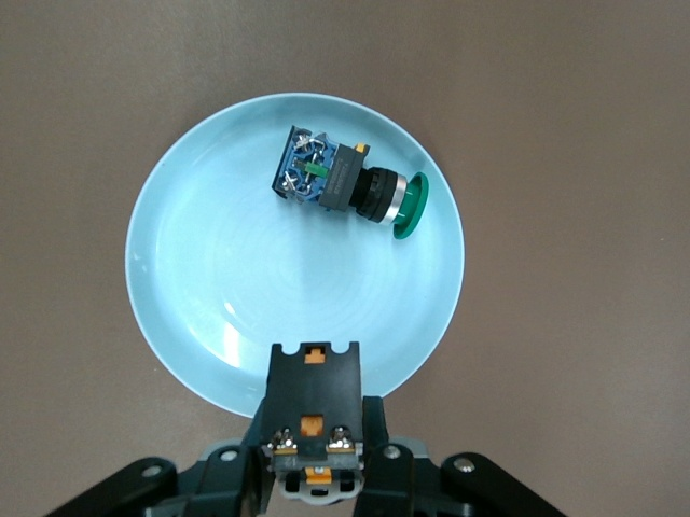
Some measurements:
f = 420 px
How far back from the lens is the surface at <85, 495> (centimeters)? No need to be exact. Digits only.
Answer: 10
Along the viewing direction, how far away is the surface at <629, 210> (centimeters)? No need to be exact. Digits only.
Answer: 28
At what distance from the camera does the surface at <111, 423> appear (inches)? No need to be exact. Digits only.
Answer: 10
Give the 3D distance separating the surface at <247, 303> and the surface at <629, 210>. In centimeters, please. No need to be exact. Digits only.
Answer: 26
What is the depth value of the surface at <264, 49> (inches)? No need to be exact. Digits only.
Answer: 9
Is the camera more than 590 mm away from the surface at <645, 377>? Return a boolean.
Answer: False
